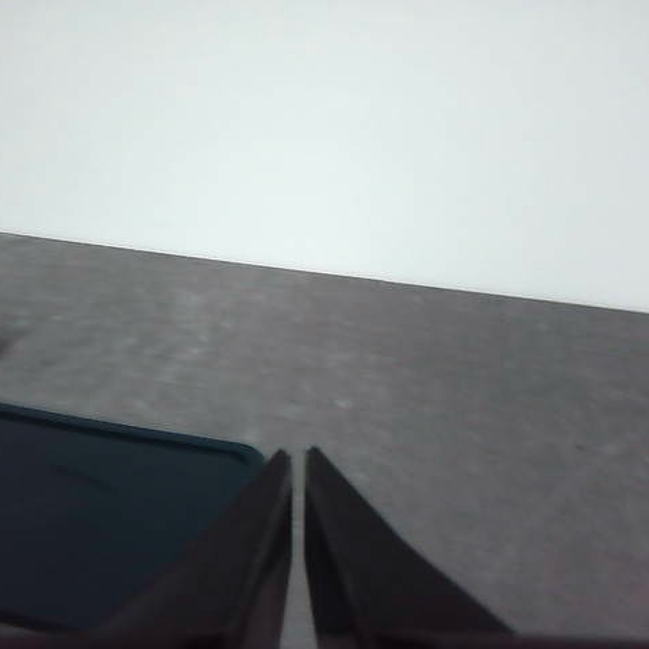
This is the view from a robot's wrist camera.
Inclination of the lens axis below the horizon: 27°
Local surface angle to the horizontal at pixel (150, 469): 1°
